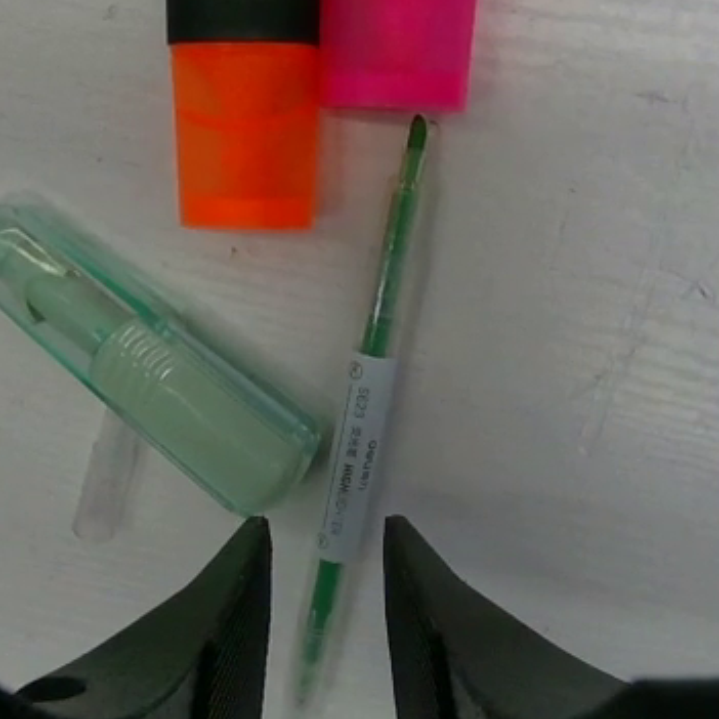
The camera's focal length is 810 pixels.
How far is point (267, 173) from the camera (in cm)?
14.5
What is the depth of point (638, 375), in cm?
15.9
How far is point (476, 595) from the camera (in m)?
0.107
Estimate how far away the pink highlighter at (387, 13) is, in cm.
13.2
